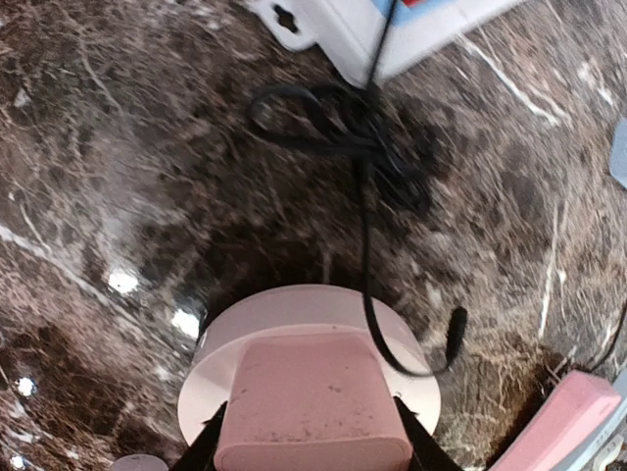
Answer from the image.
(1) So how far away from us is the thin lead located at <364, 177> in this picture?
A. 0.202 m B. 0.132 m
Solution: B
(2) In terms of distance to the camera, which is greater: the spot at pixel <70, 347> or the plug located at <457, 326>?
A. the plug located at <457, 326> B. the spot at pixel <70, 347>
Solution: A
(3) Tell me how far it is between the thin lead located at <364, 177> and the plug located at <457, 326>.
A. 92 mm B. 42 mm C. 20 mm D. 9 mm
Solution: A
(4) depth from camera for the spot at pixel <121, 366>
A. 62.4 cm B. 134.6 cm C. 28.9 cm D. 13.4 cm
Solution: D
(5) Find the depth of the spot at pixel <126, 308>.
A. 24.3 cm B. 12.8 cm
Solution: B
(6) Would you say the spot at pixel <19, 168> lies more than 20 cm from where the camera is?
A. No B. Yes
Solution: A
